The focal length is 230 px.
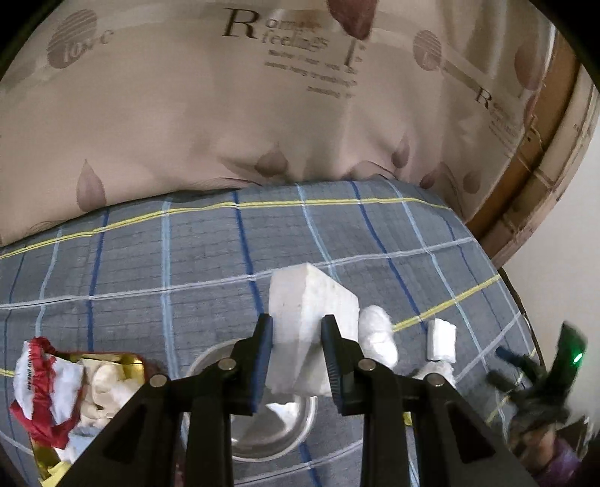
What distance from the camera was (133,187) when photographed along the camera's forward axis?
249 millimetres

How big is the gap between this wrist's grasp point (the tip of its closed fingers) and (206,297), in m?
0.15

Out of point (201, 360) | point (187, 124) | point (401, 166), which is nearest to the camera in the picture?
point (201, 360)

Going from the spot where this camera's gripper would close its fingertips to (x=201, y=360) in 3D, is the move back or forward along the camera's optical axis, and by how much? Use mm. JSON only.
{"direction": "forward", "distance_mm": 63}

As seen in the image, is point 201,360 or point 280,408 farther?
point 201,360

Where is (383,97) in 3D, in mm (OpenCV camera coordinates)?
(137, -254, 277)

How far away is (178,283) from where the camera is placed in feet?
0.78

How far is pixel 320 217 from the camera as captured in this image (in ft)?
1.13

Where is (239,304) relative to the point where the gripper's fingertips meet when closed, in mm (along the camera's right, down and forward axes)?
(-61, 15, 113)

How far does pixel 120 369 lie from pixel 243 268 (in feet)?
0.59

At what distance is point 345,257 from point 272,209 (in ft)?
0.41

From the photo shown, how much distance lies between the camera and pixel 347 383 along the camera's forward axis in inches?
2.77

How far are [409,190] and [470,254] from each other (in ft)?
0.65

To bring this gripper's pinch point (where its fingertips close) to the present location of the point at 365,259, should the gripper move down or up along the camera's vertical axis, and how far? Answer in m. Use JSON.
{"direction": "up", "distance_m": 0.033}

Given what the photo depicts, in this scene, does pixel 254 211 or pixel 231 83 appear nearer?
pixel 231 83

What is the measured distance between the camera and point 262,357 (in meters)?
0.09

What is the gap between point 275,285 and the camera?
0.12 metres

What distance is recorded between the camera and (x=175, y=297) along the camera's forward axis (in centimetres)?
22.8

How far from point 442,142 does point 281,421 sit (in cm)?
58.0

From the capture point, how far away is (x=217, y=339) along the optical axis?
8.46 inches

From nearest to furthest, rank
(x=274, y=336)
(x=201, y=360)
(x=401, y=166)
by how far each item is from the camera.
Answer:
(x=274, y=336) < (x=201, y=360) < (x=401, y=166)

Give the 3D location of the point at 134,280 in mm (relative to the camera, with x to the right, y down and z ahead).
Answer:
(-192, 25, 223)

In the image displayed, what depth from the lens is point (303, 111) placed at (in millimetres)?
251

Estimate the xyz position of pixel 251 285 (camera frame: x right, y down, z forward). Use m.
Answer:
(-0.051, 0.031, 0.260)

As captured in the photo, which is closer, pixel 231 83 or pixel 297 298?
pixel 297 298

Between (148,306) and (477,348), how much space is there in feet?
1.53

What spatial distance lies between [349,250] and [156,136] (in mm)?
305
